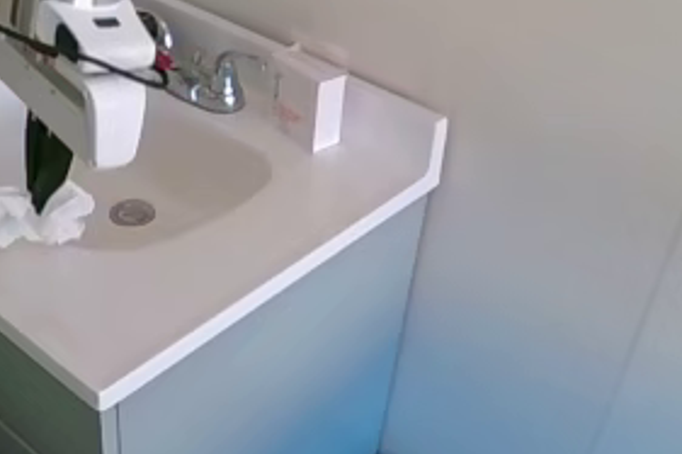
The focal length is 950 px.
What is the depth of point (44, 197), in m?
0.841
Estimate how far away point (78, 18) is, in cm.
71.6
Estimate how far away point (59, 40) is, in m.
0.717
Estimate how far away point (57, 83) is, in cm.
76.5
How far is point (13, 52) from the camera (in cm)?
81.3
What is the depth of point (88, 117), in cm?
73.2
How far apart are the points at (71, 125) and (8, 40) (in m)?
0.123
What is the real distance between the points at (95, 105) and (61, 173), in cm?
13.6
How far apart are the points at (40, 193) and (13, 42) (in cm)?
13.1
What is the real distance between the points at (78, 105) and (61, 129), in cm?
3.5
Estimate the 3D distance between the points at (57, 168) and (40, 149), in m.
0.022
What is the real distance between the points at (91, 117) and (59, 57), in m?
0.056
